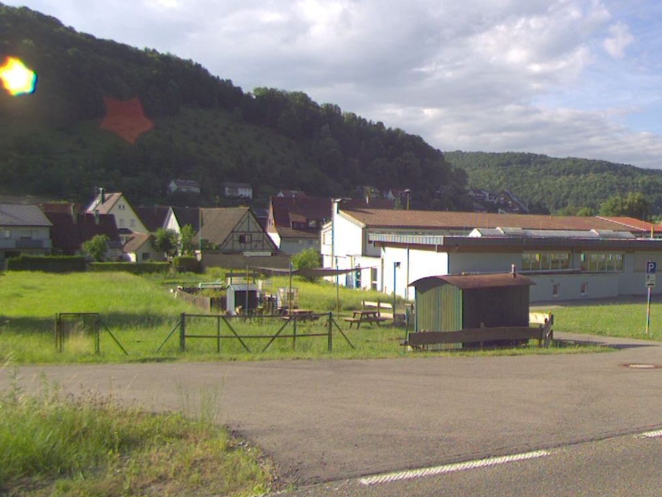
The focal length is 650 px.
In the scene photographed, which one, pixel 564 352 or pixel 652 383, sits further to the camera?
pixel 564 352

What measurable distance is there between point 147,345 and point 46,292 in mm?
32775

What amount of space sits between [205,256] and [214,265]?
321 centimetres

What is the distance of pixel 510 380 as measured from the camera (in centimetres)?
886

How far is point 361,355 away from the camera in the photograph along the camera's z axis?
42.3ft

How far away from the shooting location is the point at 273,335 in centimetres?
1837

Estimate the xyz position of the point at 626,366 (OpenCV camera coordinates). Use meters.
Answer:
(5.01, 1.93, 10.40)

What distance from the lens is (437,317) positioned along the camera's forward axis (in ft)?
56.9

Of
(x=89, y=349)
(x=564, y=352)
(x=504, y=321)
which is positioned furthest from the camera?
(x=504, y=321)

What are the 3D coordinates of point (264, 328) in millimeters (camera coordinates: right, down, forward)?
(-1775, 2131, 18385)

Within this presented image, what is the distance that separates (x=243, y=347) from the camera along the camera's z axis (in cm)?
1673

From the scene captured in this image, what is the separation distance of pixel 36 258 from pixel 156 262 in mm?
12064

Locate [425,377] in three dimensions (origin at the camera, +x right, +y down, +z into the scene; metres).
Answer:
(1.41, 1.84, 9.49)

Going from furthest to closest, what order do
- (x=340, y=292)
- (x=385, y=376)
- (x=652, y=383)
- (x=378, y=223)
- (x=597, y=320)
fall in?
(x=378, y=223), (x=340, y=292), (x=597, y=320), (x=385, y=376), (x=652, y=383)

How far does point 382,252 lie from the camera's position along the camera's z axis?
59.8 metres

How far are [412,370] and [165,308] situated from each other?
2432 centimetres

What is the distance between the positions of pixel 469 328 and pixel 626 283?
4387 centimetres

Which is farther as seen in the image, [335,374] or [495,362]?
[495,362]

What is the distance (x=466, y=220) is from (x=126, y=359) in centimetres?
5897

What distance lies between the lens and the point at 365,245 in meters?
65.3

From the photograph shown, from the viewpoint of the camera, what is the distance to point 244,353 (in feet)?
45.4

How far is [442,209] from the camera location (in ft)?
246

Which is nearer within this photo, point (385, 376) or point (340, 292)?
point (385, 376)
